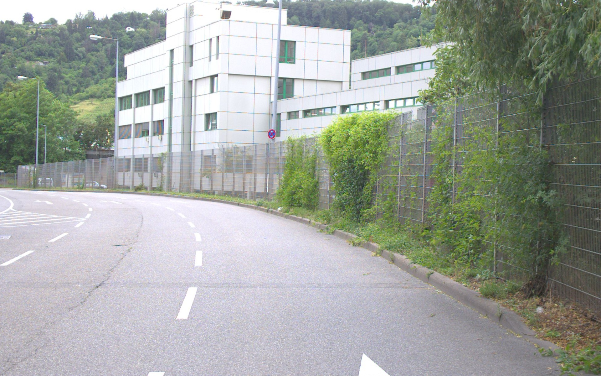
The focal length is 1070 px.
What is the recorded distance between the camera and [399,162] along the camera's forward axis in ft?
74.2

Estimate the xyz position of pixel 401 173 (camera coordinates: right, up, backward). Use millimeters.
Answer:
(2123, 220, -22063)

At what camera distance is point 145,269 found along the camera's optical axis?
16.5 m

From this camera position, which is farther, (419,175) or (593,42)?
(419,175)

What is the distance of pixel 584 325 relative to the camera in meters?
9.82

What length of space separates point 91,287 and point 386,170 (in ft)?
35.5

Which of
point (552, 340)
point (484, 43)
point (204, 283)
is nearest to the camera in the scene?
point (552, 340)

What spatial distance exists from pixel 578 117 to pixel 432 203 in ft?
23.7

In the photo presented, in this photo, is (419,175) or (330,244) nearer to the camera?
(419,175)

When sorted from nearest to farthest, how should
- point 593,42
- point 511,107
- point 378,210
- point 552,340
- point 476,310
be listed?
point 593,42
point 552,340
point 476,310
point 511,107
point 378,210

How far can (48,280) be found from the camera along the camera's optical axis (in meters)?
14.9

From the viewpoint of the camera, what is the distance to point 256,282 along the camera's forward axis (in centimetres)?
1477

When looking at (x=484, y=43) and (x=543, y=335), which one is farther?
(x=484, y=43)

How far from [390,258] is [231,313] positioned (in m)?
7.63

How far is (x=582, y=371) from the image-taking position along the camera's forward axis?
8.19 metres

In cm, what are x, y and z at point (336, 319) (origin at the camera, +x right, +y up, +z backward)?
(39, -140, -1122)

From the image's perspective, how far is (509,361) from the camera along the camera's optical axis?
8722 millimetres

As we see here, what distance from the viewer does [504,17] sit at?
444 inches

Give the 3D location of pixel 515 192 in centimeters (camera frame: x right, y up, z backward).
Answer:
(251, -9, -1244)

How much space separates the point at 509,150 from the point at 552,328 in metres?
3.22

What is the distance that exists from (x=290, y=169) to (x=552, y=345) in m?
31.8

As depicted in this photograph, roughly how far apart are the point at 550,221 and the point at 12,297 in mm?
6347

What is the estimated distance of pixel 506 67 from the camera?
11351 millimetres
